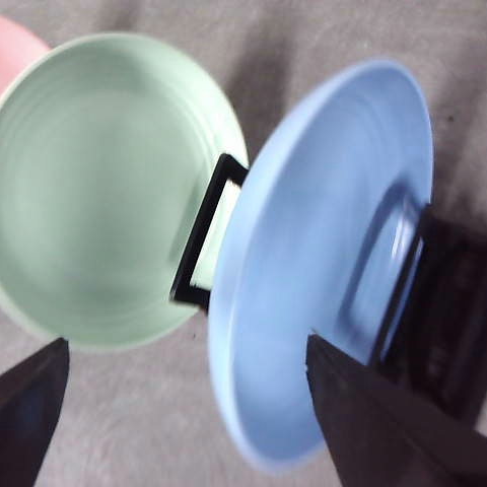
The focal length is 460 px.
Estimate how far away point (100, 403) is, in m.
0.387
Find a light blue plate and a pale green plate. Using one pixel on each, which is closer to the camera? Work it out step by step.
Light blue plate: pixel (334, 197), depth ≈ 22.9 cm
Pale green plate: pixel (99, 146), depth ≈ 30.3 cm
Depths: 22.9 < 30.3
Closer: light blue plate
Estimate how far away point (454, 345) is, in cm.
28.1
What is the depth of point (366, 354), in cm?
28.0
